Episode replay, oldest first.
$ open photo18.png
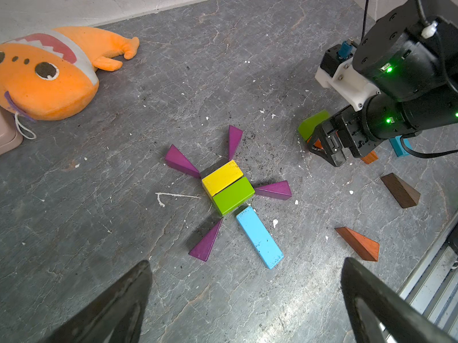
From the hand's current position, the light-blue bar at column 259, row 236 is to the right.
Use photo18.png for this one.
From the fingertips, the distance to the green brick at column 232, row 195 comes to 0.193 meters.
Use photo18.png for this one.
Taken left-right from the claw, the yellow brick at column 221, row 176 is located 0.037 meters left.
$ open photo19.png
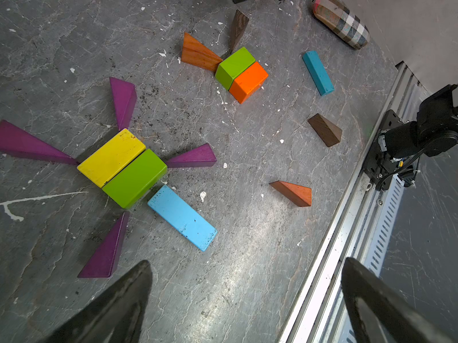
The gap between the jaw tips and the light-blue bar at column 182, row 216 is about 0.155 meters.
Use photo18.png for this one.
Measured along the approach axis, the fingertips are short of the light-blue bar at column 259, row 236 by 0.147 meters.
